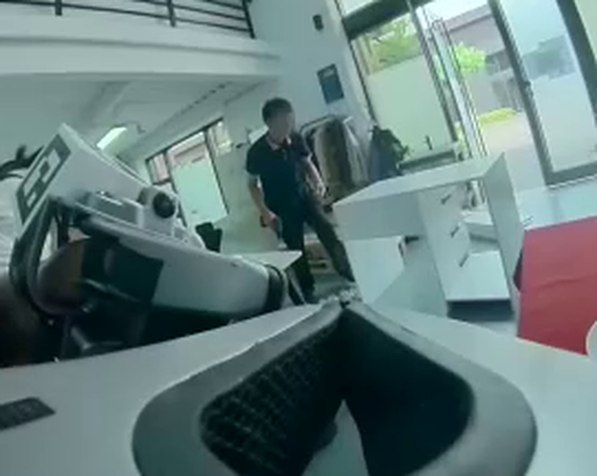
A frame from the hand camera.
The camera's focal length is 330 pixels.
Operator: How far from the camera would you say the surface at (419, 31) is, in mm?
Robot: 3095mm.
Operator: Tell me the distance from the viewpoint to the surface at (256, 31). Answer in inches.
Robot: 159.5in.
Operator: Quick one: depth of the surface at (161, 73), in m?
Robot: 3.036m.
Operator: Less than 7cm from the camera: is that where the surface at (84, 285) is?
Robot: No.
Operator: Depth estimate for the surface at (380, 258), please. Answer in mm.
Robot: 2475mm.
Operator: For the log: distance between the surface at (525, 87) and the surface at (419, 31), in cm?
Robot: 136.6cm.
